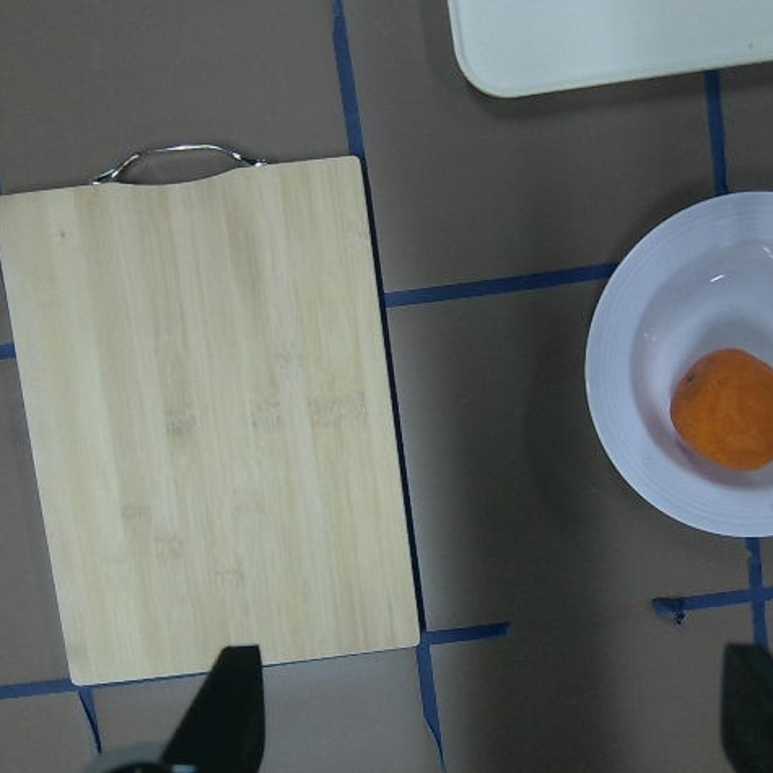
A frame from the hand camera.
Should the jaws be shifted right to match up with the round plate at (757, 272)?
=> yes
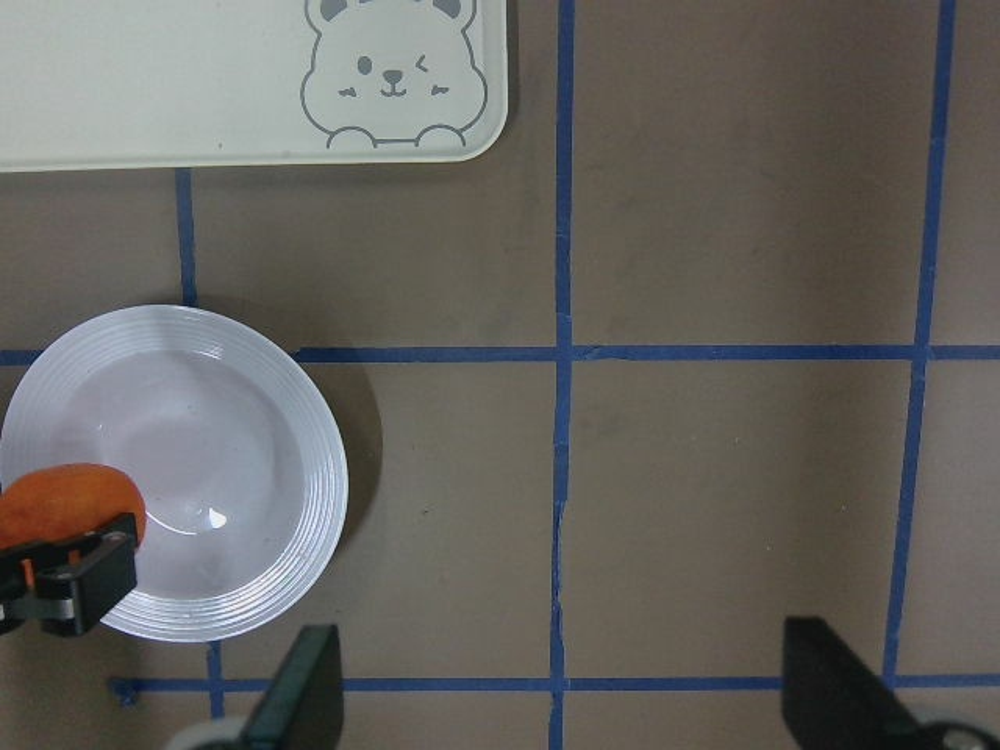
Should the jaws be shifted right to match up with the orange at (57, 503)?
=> no
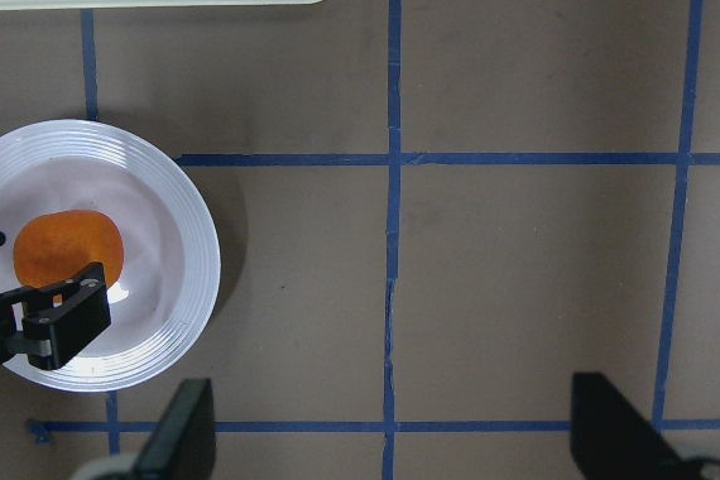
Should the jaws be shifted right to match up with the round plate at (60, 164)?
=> no
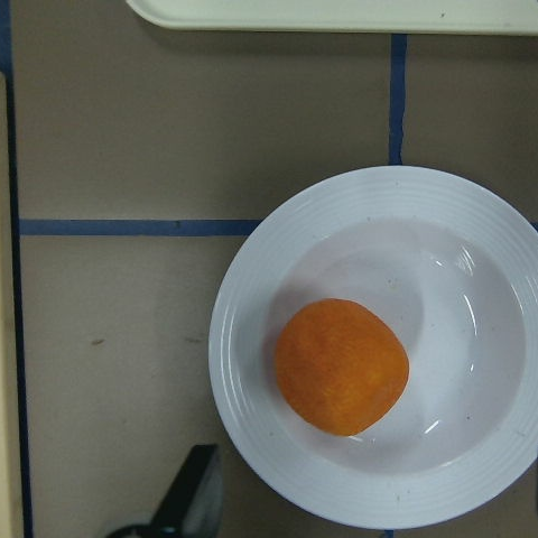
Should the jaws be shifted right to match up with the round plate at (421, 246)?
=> yes
